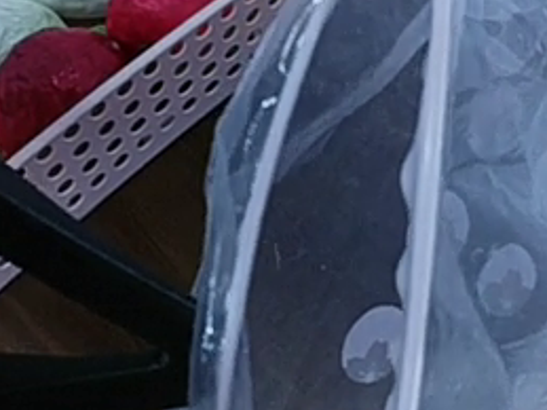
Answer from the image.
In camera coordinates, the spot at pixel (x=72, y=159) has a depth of 12 in.
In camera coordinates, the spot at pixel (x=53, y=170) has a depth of 12 in.
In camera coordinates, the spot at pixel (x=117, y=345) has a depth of 13 in.
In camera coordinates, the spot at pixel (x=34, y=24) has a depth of 14 in.
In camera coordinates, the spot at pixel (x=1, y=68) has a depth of 13 in.
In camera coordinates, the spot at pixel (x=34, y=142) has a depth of 11 in.
